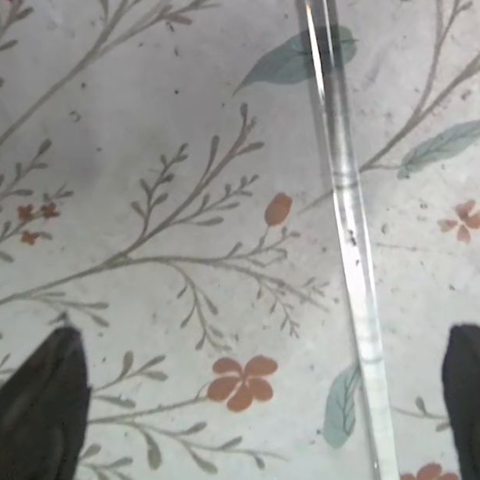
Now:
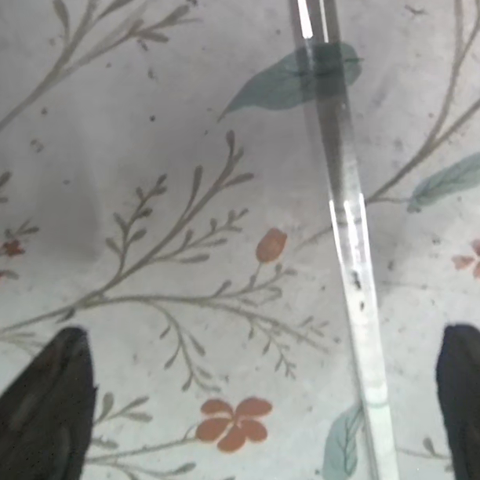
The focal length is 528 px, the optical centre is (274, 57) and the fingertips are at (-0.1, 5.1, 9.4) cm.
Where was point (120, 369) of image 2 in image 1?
[140, 329]
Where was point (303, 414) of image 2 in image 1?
[306, 373]
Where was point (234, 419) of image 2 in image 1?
[242, 378]
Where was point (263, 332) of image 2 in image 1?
[269, 292]
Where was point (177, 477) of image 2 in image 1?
[189, 436]
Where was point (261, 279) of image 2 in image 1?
[269, 241]
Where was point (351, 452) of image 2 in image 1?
[350, 412]
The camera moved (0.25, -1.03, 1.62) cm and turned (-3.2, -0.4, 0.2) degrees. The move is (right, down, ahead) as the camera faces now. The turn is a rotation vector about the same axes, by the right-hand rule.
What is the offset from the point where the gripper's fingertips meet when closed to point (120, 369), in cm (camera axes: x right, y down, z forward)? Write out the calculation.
Match in image 1: (140, 329)
Lens distortion: small
With the camera's turn undone = (140, 329) rotated by (3.2, 0.4, -0.2) degrees = (148, 293)
Shift in y = 293 − 369 = -76 px
Pixels from centre = 293 − 57 = 236 px
Depth = (focal length × move down − pixels from centre × move ahead) / shift = (528 × (-1.03) − 236 × 1.62) / (-76) = (-543.84 − 382.32) / (-76) = -926.16 / (-76) = 12.2 cm
Right of the camera ≈ -3.5 cm
Down from the camera ≈ 6.8 cm
Offset = (right, down, depth) − fingertips = (-3.5, 6.8, 12.2) − (-0.1, 5.1, 9.4) = (-3.4, 1.7, 2.8) cm
Between the fingers? no
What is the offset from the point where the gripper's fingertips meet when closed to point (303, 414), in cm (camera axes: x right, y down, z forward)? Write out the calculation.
Match in image 1: (306, 373)
Lens distortion: small
With the camera's turn undone = (306, 373) rotated by (3.2, 0.4, -0.2) degrees = (310, 334)
Shift in y = 334 − 414 = -80 px
Pixels from centre = 334 − 57 = 277 px
Depth = (focal length × move down − pixels from centre × move ahead) / shift = (528 × (-1.03) − 277 × 1.62) / (-80) = (-543.84 − 448.74) / (-80) = -992.58 / (-80) = 12.4 cm
Right of the camera ≈ 0.7 cm
Down from the camera ≈ 7.9 cm
Offset = (right, down, depth) − fingertips = (0.7, 7.9, 12.4) − (-0.1, 5.1, 9.4) = (0.8, 2.8, 3.0) cm
Between the fingers? no
